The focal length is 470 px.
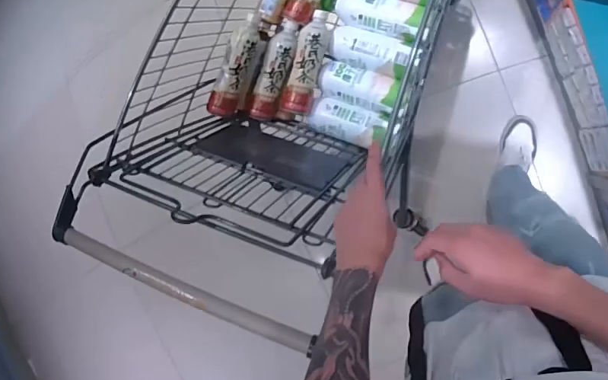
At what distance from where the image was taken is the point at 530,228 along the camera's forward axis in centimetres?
75.3

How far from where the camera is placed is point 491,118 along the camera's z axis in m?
1.411

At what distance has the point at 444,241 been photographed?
1.679ft

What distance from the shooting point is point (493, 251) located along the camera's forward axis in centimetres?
46.0

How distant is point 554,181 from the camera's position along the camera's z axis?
1368mm

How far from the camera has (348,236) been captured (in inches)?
22.60

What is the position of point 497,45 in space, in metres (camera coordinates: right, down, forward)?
(0.587, -0.491, 1.390)

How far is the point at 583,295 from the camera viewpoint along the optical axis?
382 millimetres

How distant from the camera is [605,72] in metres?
0.897

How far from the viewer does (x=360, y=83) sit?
97.2cm
